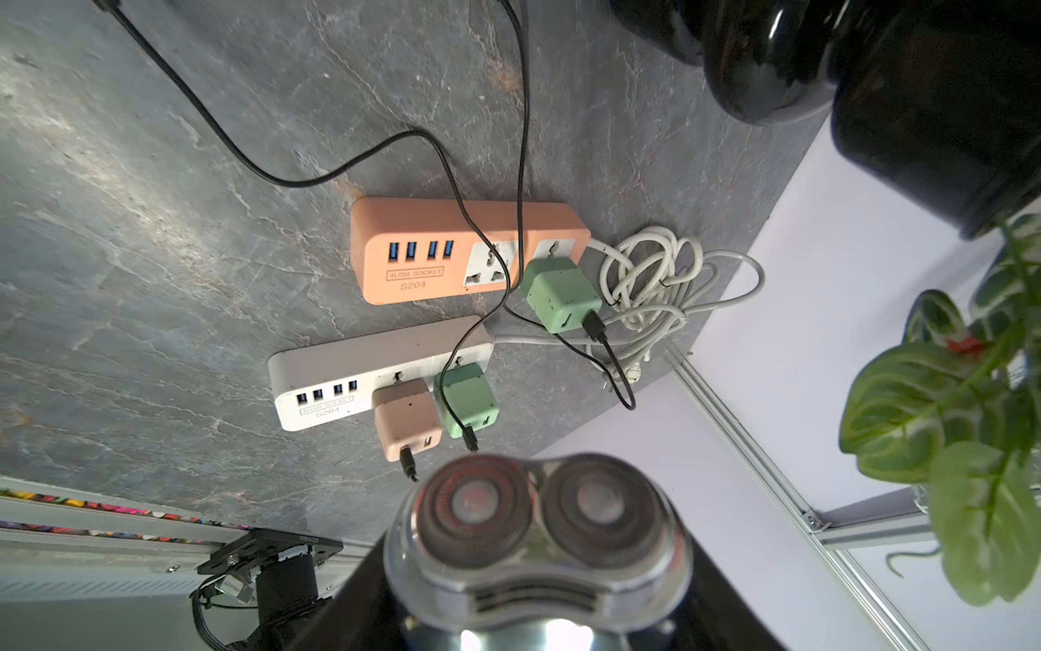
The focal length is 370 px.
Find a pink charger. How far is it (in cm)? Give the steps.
Pixel: (405, 420)
Edges: (395, 385), (416, 452)
Span in the image = √((416 - 395)² + (452 - 385)²) = 70 px
Actual span ≈ 4.9 cm
Distance from the camera = focal length × actual span / span in the image = 370 × 4.9 / 70 = 25.9 cm
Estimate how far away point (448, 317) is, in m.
0.306
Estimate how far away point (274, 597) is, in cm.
42.4
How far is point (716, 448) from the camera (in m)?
0.804
